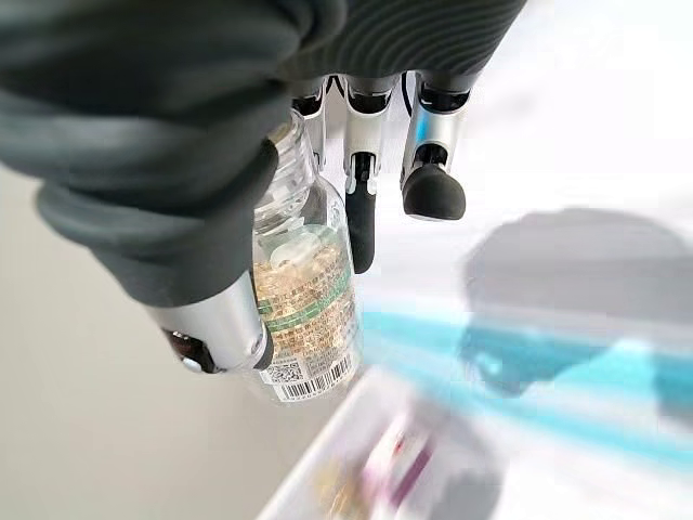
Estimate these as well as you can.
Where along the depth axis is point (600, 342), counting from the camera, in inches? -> 8.7 in.
